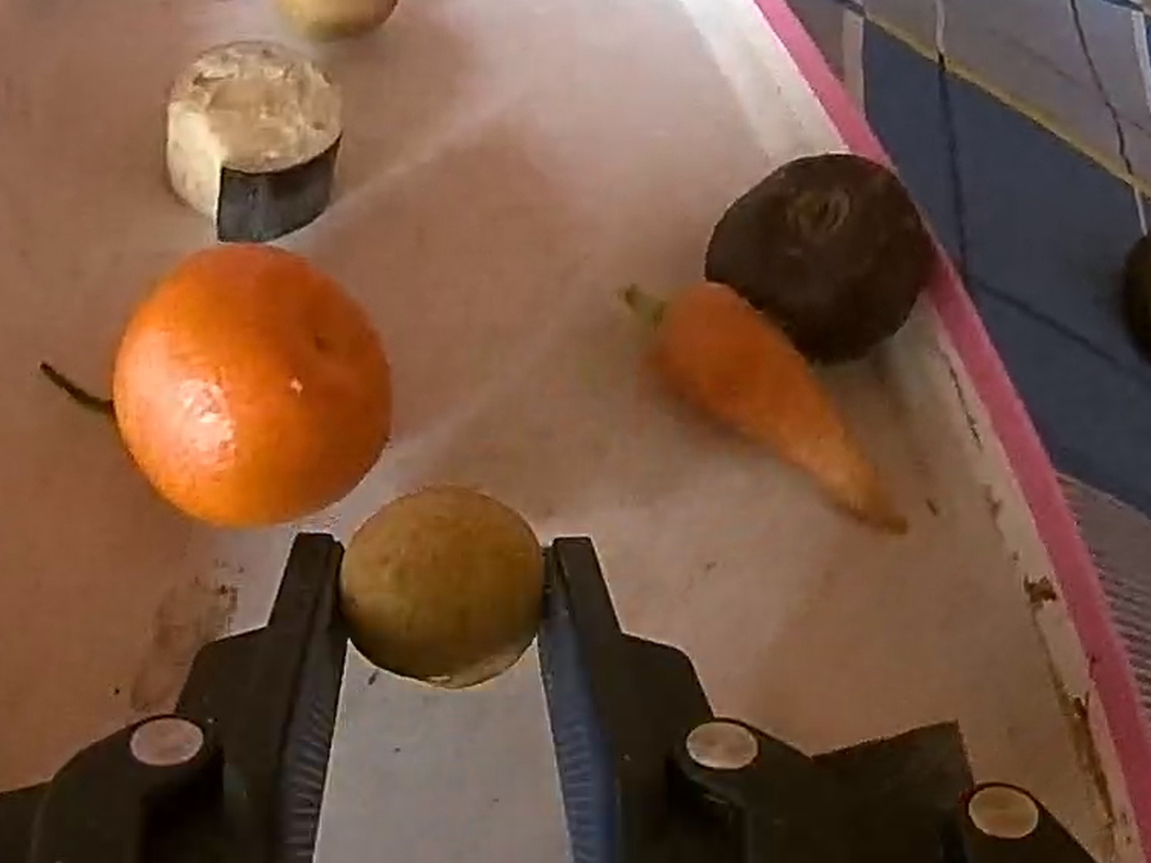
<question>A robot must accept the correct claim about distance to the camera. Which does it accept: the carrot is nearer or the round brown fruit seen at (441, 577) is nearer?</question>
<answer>The round brown fruit is nearer.</answer>
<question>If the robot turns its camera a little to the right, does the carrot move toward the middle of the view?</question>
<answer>Yes.</answer>
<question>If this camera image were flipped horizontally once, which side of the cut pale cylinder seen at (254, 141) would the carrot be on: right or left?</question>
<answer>Left.</answer>
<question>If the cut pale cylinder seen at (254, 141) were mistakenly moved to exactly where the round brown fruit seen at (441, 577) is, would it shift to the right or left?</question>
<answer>Right.</answer>
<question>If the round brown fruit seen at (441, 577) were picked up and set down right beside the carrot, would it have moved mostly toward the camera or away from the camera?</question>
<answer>Away from the camera.</answer>
